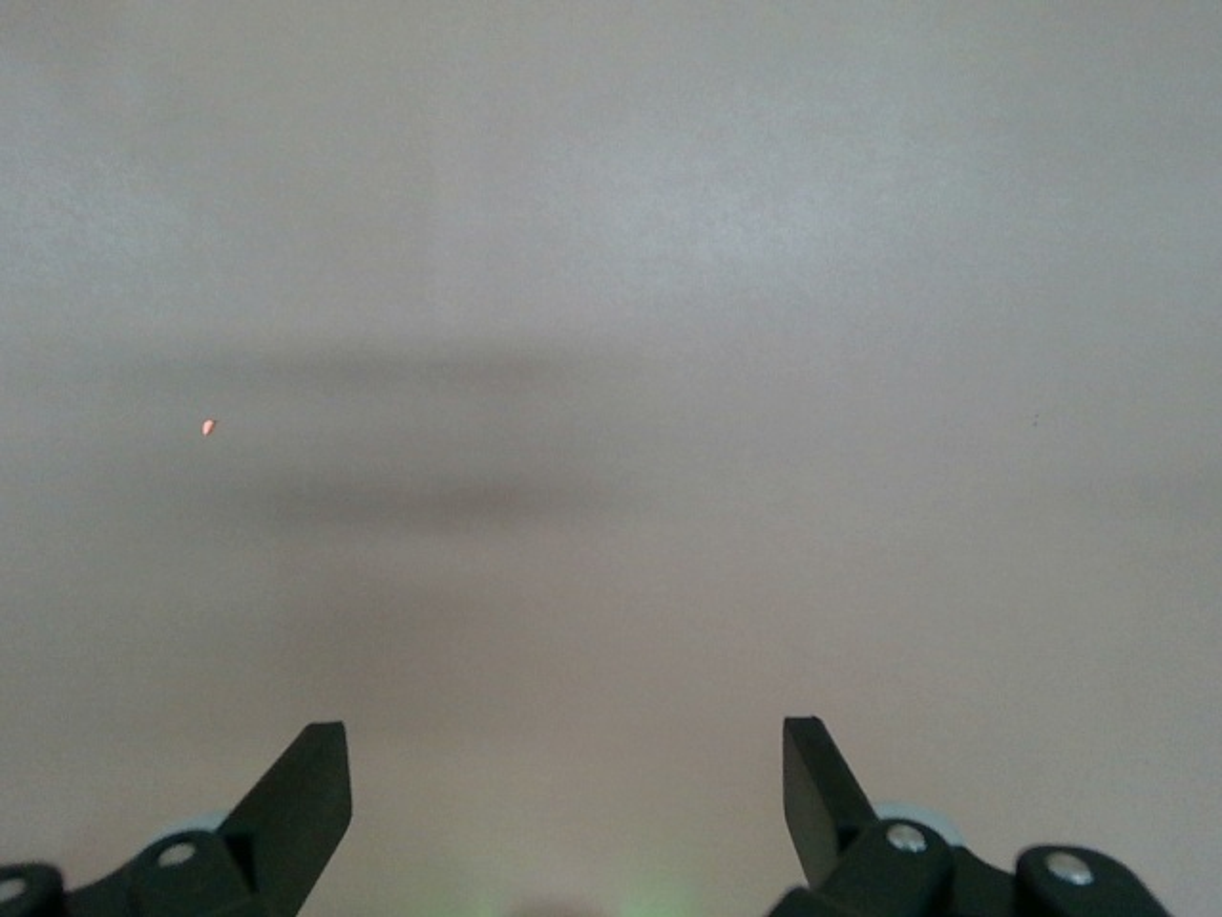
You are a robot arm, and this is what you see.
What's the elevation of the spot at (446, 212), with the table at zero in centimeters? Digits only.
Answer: 0.0
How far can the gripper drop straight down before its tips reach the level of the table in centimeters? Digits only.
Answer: 42.6
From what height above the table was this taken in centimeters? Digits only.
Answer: 57.0
